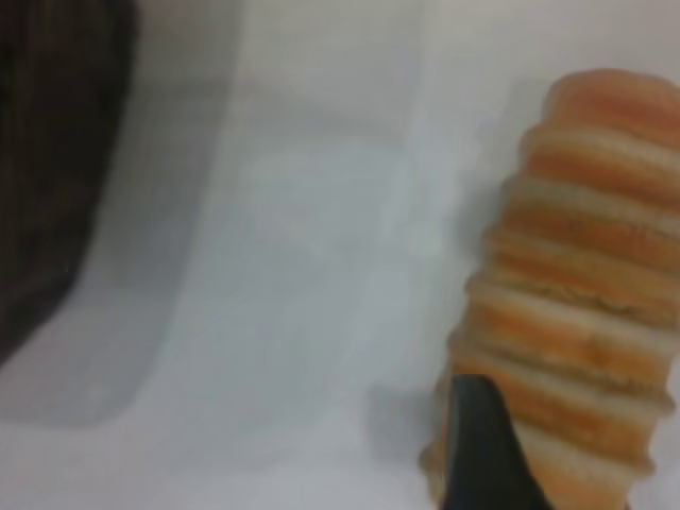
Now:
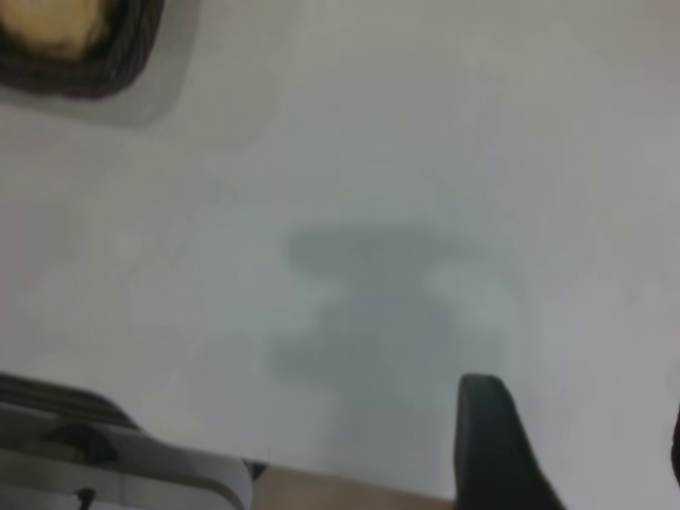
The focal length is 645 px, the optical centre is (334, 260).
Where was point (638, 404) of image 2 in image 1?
out of view
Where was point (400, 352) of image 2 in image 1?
out of view
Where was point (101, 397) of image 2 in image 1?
out of view
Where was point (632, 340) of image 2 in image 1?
out of view
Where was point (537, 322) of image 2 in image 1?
out of view
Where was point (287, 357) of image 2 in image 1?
out of view
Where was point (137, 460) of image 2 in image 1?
out of view
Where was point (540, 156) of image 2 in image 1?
out of view
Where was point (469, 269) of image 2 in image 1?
out of view
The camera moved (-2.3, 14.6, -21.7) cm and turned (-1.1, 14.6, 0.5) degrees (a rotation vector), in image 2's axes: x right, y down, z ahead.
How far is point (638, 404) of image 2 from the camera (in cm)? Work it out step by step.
Same point in image 1: out of view, so can't triangulate
Depth by eye ≈ 46.2 cm
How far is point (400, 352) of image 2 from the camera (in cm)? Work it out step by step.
Same point in image 1: out of view, so can't triangulate
Depth by eye ≈ 44.5 cm
